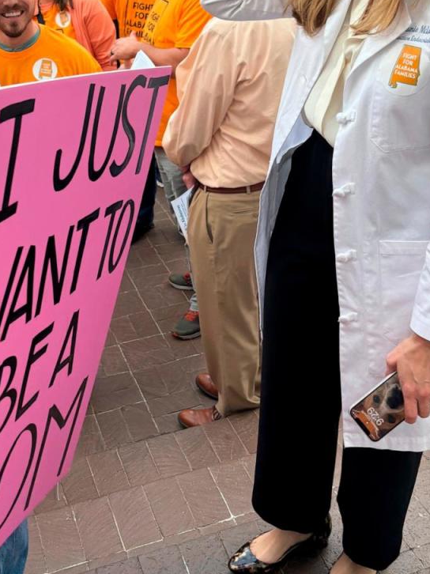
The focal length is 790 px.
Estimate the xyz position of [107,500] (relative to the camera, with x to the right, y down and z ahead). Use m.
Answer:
(-0.38, 0.74, 2.84)

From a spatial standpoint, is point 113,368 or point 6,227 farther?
point 113,368

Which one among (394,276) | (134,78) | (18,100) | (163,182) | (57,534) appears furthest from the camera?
(163,182)

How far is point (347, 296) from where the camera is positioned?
1842 millimetres

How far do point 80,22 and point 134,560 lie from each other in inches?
128

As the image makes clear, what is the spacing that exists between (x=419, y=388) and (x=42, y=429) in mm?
823

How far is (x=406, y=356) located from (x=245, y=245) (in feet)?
5.47

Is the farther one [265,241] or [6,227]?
[265,241]

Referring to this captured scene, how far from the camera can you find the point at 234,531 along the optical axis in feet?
8.63

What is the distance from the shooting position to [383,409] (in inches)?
71.0

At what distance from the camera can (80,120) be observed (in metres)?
1.37

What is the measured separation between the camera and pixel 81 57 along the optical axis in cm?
379

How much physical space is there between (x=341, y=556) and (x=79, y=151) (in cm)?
154

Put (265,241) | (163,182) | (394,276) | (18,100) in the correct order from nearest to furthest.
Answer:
(18,100) → (394,276) → (265,241) → (163,182)

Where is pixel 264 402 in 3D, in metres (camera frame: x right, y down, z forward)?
(0.14, 0.32, 2.28)

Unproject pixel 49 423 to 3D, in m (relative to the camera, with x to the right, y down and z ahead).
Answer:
(-0.38, 0.31, 1.81)

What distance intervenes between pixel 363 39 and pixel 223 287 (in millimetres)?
1831

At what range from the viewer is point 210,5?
2149 millimetres

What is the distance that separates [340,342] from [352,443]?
24 cm

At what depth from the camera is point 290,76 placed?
1987mm

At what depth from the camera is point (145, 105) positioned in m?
1.59

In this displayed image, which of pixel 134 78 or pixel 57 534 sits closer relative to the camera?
pixel 134 78

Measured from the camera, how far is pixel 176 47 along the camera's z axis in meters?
4.19
